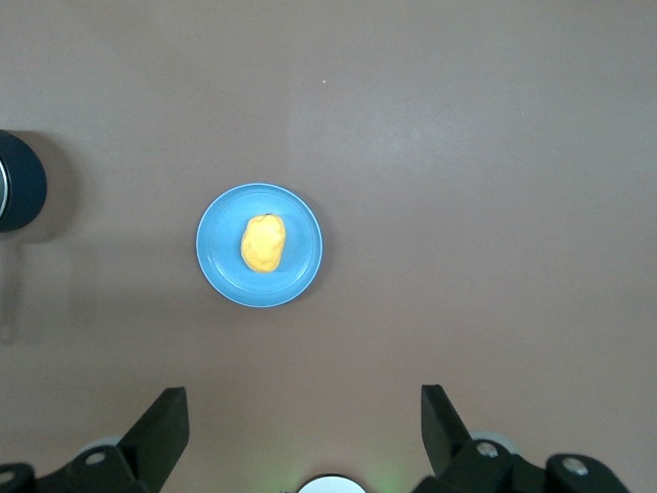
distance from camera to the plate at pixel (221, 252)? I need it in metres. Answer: 0.638 metres
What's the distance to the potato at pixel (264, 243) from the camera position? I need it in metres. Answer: 0.596 metres
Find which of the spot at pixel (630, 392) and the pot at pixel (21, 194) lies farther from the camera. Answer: the spot at pixel (630, 392)
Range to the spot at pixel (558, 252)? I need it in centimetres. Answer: 65.2 centimetres
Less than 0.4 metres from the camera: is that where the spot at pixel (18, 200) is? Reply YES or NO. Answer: NO
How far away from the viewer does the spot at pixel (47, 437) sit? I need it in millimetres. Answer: 695 millimetres
